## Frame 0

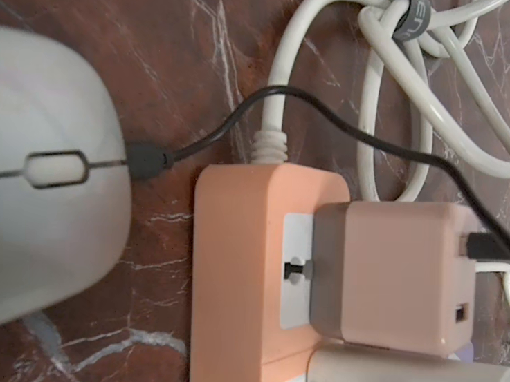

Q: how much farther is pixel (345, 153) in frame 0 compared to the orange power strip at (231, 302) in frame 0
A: Around 84 millimeters
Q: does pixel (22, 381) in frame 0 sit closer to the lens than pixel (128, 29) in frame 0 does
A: Yep
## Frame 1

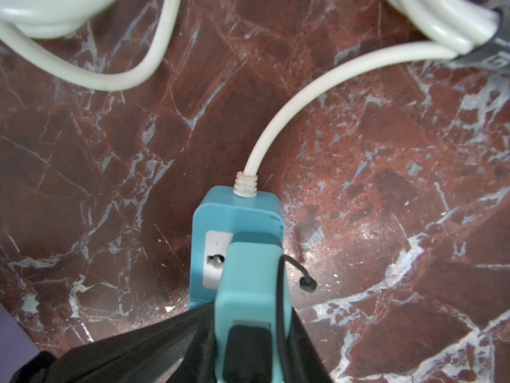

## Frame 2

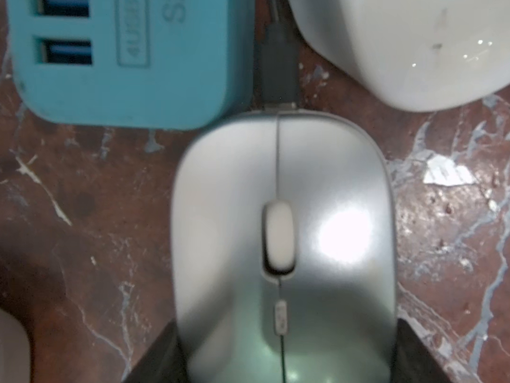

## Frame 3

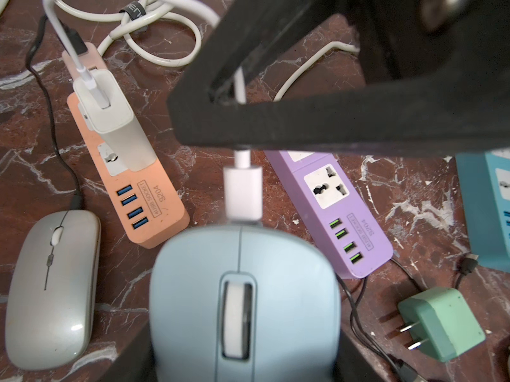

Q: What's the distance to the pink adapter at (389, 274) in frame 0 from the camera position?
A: Around 132 millimeters
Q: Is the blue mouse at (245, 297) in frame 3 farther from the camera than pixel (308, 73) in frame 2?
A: Nope
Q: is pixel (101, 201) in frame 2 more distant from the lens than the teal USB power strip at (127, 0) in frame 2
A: Yep
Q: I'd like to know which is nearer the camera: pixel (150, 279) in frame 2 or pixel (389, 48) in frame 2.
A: Pixel (389, 48) in frame 2
